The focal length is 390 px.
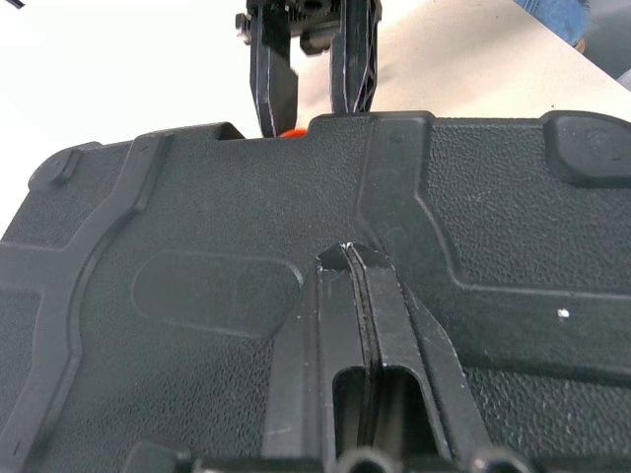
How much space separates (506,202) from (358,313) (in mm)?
68

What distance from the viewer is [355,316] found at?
6.8cm

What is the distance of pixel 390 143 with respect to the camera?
0.419 ft

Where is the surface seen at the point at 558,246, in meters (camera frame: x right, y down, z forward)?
(0.064, 0.002, 0.101)

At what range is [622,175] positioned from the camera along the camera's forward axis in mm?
103

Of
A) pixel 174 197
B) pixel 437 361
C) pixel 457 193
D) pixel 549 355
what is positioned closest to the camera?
pixel 437 361

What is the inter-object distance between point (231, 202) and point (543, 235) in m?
0.10

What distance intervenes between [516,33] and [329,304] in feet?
0.67

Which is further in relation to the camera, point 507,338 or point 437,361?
point 507,338

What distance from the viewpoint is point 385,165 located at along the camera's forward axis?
0.404 feet

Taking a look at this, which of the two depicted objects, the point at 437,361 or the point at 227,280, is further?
the point at 227,280

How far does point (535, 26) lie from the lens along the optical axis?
0.655 ft

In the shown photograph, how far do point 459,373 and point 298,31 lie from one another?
183mm

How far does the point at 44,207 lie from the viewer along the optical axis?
7.15 inches

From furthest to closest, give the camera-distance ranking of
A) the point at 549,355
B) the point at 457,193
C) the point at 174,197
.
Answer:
the point at 174,197
the point at 457,193
the point at 549,355

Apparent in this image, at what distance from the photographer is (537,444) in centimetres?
8.4

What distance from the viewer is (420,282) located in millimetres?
103

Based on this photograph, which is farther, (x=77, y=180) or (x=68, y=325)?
(x=77, y=180)

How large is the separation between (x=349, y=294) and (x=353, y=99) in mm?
108

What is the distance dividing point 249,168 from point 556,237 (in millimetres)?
100

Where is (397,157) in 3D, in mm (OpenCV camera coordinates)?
(26, -26, 124)

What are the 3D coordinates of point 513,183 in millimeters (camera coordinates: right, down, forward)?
(58, -16, 113)

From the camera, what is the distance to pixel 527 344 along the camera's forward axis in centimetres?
9.2
